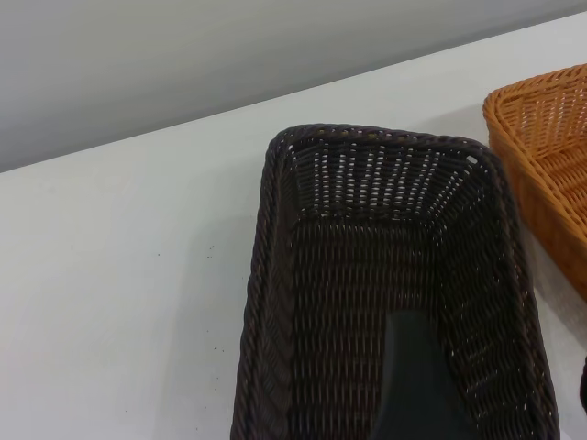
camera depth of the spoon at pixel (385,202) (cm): Not visible.
measured depth of the surface at (367,249) (cm): 52
estimated depth of the black basket at pixel (348,275) (cm): 51
